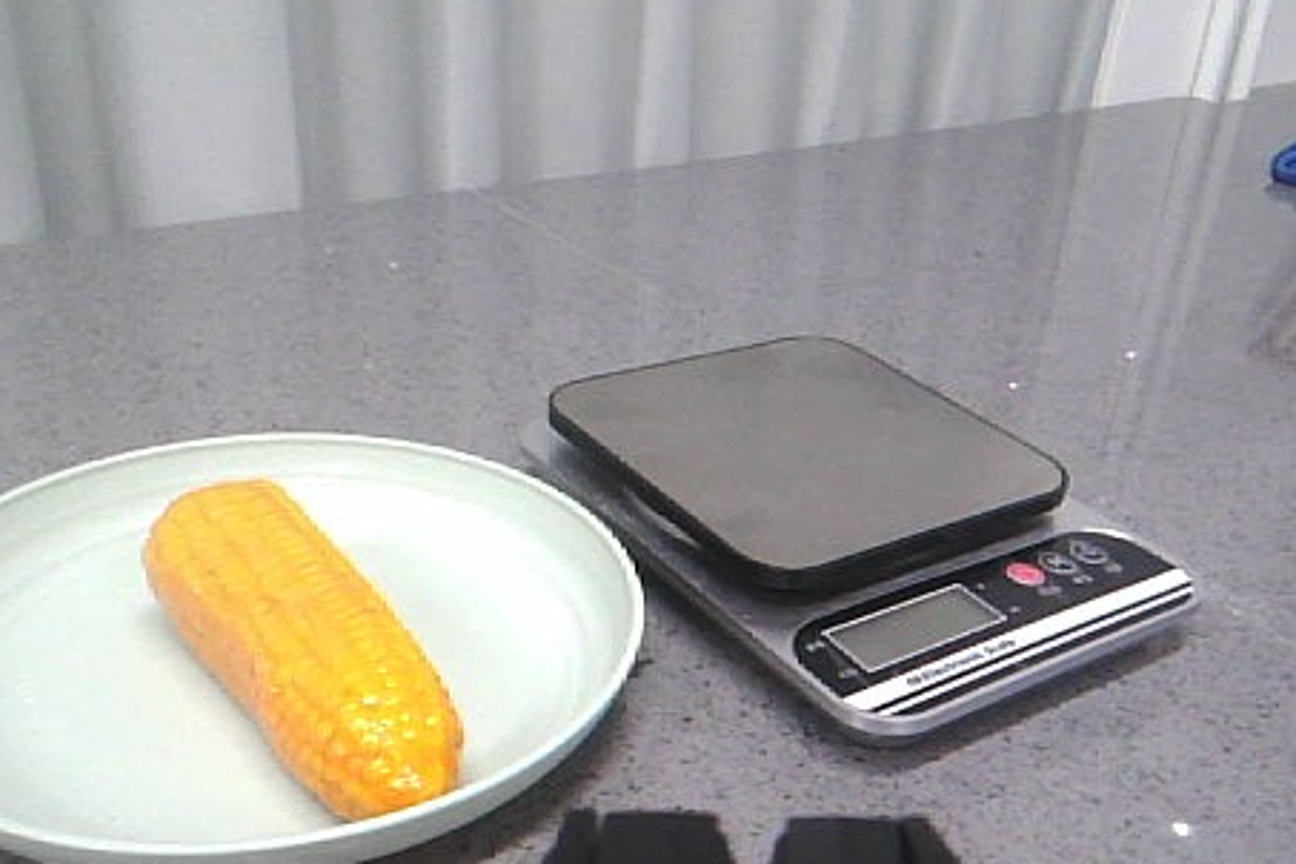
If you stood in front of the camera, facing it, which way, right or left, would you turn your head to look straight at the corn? right
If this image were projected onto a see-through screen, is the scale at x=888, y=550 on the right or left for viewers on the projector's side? right
